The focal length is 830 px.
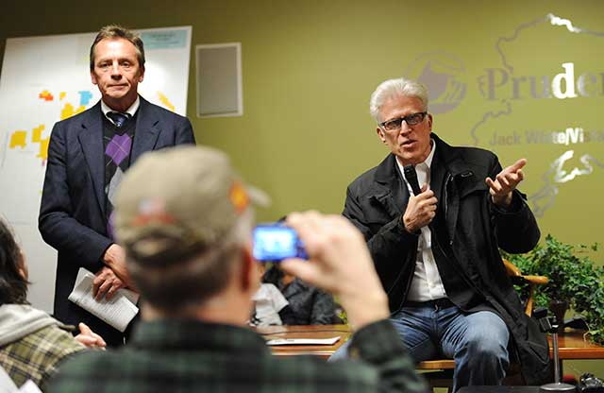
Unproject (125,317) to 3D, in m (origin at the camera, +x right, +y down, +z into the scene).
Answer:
(-0.62, 0.43, 2.93)

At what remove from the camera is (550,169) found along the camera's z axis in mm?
5191

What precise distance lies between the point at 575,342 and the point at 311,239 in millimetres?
2785

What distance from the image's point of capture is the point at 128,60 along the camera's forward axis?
10.5 ft

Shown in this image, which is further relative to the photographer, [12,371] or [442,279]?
[442,279]

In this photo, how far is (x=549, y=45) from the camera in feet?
17.1

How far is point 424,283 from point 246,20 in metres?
2.96

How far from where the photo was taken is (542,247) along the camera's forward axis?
13.1 feet

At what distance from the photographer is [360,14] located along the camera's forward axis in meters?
5.48

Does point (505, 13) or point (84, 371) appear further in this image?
point (505, 13)

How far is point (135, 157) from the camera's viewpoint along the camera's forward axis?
121 inches

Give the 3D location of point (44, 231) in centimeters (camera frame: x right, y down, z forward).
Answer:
(-97, 13, 311)

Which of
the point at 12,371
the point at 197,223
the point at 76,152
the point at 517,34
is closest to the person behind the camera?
the point at 197,223

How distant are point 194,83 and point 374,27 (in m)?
1.27

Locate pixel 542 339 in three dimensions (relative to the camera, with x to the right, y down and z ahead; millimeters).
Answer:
(917, 546, 3160)

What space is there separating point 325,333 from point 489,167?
4.14 ft

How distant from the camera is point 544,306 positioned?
3.94 meters

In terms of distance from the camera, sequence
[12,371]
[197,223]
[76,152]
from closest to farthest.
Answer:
[197,223]
[12,371]
[76,152]

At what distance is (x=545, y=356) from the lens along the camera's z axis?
309 centimetres

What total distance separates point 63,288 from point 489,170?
5.62 feet

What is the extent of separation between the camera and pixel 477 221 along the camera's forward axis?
323 cm

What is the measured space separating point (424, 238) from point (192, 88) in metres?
2.82

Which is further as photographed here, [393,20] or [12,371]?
[393,20]
